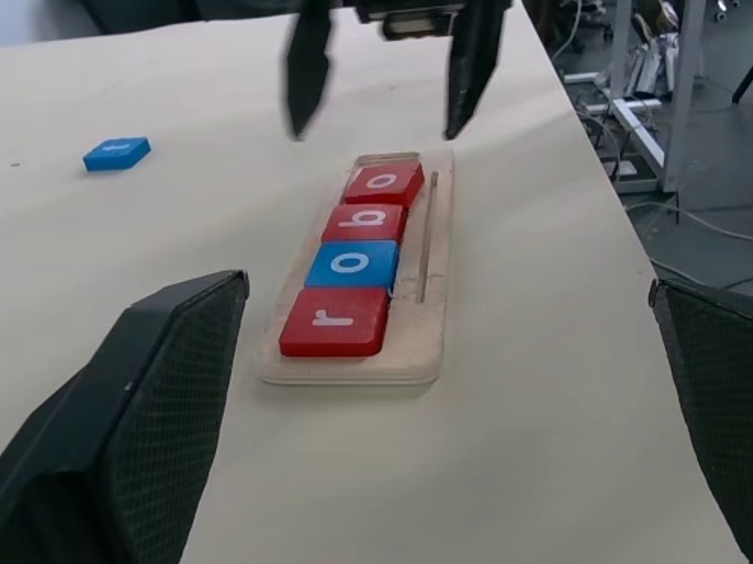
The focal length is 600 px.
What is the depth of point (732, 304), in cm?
8.0
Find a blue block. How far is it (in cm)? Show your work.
Pixel: (115, 154)
Endpoints: (83, 157), (148, 151)
Apparent size = √((148 - 83)² + (157 - 151)²) = 65 px
Actual size ≈ 3.8 cm
Distance from the camera = focal length × actual size / apparent size = 600 × 3.8 / 65 = 35.1 cm
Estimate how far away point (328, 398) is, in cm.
19.0
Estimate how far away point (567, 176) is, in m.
0.29
